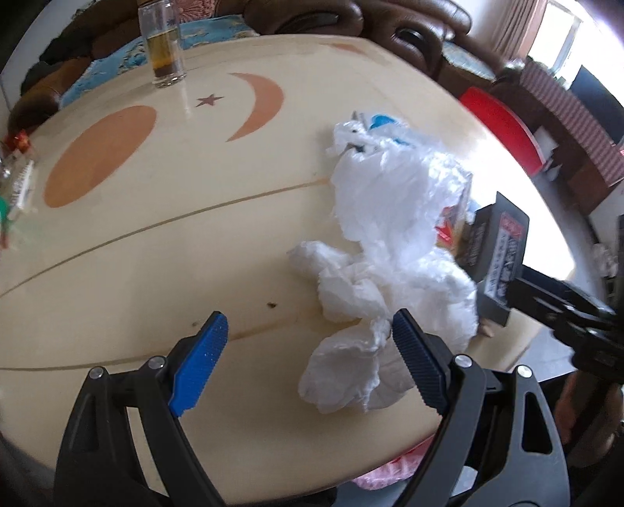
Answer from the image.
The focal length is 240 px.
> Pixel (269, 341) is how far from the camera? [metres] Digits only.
0.138
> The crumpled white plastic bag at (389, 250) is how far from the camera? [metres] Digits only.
0.102
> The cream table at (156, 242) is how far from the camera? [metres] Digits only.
0.158
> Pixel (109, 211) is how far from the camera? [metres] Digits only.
0.164
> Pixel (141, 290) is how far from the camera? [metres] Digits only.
0.140
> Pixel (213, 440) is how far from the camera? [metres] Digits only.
0.104
